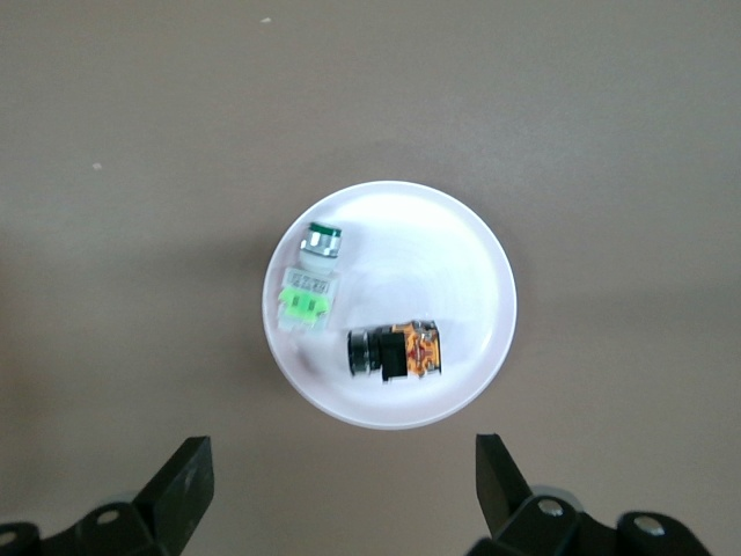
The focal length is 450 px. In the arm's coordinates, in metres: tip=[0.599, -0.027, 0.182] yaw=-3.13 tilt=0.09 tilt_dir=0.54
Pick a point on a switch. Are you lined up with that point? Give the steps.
Switch: at (396, 352)
Where the gripper would land: (374, 318)
Gap right in the picture: about 0.018 m
Gap up in the picture: about -0.018 m
Picture right, in the arm's axes = (cos(yaw), sin(yaw)) = (cos(-3.13), sin(-3.13)) = (-1.000, -0.012)
Picture up, in the arm's axes = (-sin(yaw), cos(yaw)) = (0.012, -1.000)
Move = gap right * picture right + gap up * picture up = 0.018 * (-1.000, -0.012) + (-0.018) * (0.012, -1.000) = (-0.018, 0.018) m
Goal = tip + move = (0.599, -0.027) + (-0.018, 0.018) = (0.581, -0.009) m
Distance to move = sqrt((-0.018)^2 + 0.018^2) = 0.025 m
Lined up (within 0.02 m)? 0.025 >= 0.02, so no
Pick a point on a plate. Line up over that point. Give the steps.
Plate: at (463, 255)
Where the gripper would land: (374, 318)
Gap right in the picture: about 0.068 m
Gap up in the picture: about 0.049 m
Picture right, in the arm's axes = (cos(yaw), sin(yaw)) = (cos(-3.13), sin(-3.13)) = (-1.000, -0.012)
Picture up, in the arm's axes = (-sin(yaw), cos(yaw)) = (0.012, -1.000)
Move = gap right * picture right + gap up * picture up = 0.068 * (-1.000, -0.012) + 0.049 * (0.012, -1.000) = (-0.067, -0.050) m
Goal = tip + move = (0.599, -0.027) + (-0.067, -0.050) = (0.532, -0.077) m
Distance to move = sqrt((-0.067)^2 + (-0.050)^2) = 0.084 m
Lined up before the move (within 0.02 m)? 0.084 >= 0.02, so no
